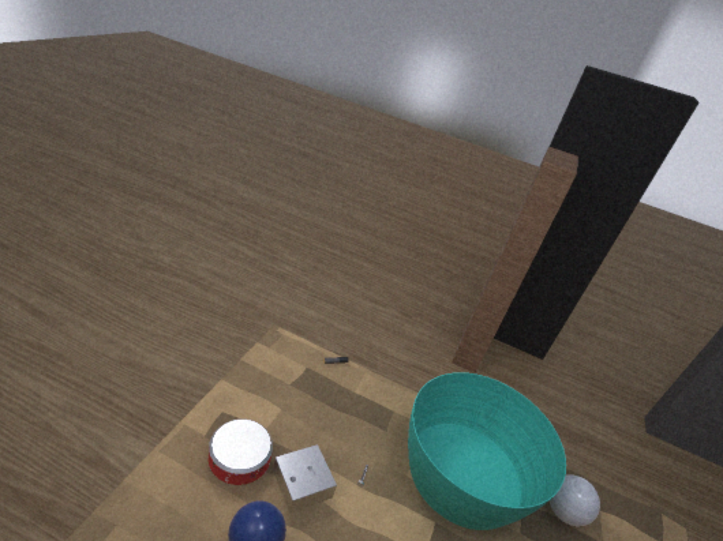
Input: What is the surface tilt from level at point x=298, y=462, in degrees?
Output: 0
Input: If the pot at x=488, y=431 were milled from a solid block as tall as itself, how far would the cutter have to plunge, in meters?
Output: 0.097
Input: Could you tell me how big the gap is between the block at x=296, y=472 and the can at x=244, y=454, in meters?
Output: 0.007
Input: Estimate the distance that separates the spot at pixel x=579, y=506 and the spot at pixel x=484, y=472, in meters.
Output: 0.133
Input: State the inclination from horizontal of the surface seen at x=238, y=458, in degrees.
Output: 0
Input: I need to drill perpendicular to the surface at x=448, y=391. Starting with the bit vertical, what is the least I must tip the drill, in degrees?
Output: 79
